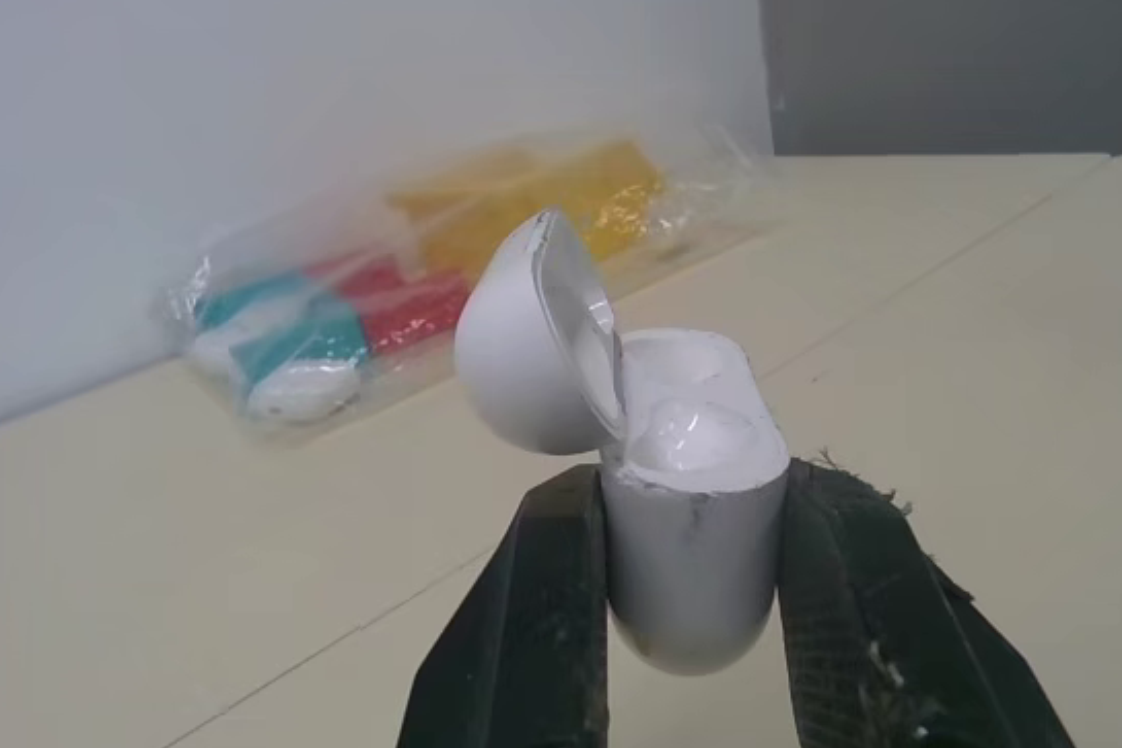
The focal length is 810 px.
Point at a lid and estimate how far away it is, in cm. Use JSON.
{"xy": [538, 355], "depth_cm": 7.8}
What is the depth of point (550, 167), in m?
0.53
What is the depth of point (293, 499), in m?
0.34
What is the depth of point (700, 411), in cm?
8.5
